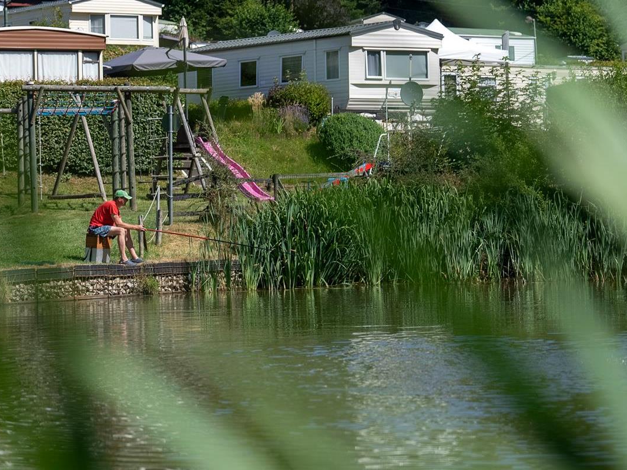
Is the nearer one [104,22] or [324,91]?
[324,91]

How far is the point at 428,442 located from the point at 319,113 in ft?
102

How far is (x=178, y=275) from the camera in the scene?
17.8 metres

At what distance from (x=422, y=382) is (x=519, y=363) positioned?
8.92 meters

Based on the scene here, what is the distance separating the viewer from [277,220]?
1728 cm

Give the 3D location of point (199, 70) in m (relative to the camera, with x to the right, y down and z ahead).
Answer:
(-3.80, -5.50, 45.19)

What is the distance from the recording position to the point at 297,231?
17.5 m

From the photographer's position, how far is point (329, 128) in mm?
34653

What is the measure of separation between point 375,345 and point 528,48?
11.4m

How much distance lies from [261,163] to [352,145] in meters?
2.47

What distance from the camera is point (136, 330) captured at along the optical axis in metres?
3.74

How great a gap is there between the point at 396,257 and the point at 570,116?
0.27m

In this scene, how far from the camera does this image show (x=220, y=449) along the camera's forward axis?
1.94 ft

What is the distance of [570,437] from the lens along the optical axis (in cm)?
66

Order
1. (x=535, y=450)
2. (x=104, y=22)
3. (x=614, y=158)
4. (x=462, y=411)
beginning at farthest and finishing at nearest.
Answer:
(x=104, y=22) → (x=462, y=411) → (x=535, y=450) → (x=614, y=158)

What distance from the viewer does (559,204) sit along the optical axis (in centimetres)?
68

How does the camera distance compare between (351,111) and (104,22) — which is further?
(104,22)

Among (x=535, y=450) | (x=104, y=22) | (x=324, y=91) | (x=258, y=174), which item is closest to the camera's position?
(x=535, y=450)

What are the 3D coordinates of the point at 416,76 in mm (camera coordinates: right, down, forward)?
(3299, -5090, 43890)

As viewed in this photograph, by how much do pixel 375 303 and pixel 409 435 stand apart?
6422 millimetres

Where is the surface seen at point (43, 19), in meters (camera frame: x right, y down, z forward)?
(-11.02, -8.83, 54.90)

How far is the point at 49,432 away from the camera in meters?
0.59

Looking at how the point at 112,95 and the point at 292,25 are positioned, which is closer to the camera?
the point at 112,95
